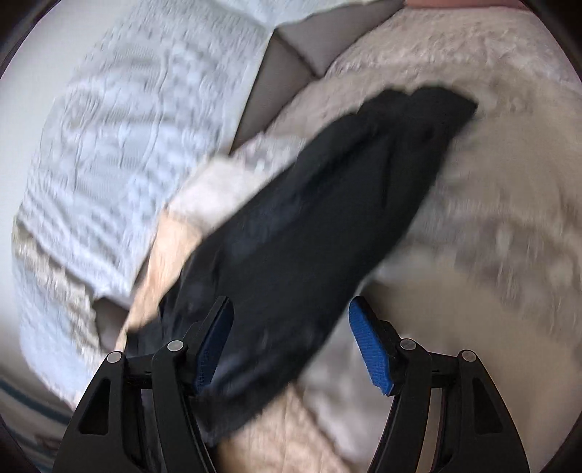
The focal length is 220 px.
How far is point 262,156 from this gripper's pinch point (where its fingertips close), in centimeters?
18.2

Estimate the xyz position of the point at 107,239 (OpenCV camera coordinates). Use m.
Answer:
(-0.369, -0.011, 0.340)

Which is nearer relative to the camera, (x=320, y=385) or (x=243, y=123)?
(x=320, y=385)

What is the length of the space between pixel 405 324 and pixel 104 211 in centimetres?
49.3

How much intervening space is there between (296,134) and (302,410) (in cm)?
29.9

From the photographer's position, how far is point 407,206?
0.12m

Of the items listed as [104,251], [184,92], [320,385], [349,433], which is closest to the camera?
[349,433]

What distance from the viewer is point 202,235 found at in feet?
0.90

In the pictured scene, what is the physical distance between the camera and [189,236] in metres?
0.29

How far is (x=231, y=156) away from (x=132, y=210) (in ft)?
0.81

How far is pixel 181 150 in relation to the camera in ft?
1.09

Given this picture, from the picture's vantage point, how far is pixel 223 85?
1.024ft

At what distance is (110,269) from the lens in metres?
0.35

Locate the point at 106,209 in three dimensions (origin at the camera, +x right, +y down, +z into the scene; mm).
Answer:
(-360, -71, 326)

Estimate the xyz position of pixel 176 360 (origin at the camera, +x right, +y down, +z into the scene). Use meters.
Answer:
(-0.041, 0.041, 0.065)

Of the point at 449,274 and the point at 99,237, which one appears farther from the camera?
the point at 99,237

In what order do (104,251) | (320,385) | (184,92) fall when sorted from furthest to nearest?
(104,251) > (184,92) > (320,385)

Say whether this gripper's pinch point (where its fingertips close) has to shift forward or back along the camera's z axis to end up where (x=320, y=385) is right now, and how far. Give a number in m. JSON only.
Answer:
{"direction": "back", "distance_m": 0.025}

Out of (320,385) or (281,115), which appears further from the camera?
(281,115)

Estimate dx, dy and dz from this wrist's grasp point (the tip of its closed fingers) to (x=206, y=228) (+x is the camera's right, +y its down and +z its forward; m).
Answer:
(-0.109, -0.059, 0.145)

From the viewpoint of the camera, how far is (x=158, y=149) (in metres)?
0.32

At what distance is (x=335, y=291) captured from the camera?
0.409ft

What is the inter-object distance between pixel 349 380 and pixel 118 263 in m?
0.46

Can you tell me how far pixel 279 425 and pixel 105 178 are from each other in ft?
1.54

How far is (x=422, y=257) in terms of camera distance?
0.10 meters

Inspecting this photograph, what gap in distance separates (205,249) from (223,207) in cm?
6.4

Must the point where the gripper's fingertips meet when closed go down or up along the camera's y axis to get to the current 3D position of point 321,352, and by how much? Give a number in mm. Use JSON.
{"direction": "down", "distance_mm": 24}
